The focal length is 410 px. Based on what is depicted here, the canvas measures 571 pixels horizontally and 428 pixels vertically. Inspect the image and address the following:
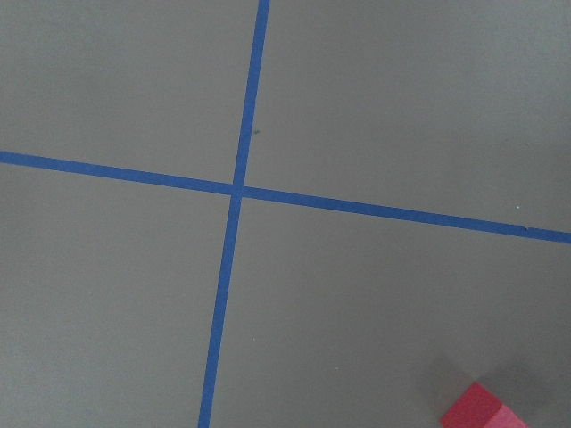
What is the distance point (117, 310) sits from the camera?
37.2cm

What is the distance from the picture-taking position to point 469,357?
38.4 cm

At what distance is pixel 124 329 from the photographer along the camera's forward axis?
0.372 meters

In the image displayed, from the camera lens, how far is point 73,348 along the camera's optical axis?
0.371 metres

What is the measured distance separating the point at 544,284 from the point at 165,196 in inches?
14.19

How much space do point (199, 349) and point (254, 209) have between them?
5.40 inches

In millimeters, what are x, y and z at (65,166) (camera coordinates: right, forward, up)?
(-197, 371, 44)

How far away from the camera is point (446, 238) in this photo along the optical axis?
1.257 ft

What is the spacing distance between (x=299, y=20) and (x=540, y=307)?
348 millimetres

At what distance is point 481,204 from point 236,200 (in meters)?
0.226

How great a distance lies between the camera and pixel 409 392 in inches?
15.03

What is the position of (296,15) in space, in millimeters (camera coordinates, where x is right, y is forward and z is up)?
(10, 378, 183)

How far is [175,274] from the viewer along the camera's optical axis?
1.227ft

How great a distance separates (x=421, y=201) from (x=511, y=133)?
0.106 m

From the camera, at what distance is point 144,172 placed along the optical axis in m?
0.373

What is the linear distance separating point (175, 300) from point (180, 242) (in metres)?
0.053

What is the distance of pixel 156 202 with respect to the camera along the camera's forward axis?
37.4 cm

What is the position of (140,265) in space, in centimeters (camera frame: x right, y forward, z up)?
(-13.1, 37.3, -4.5)
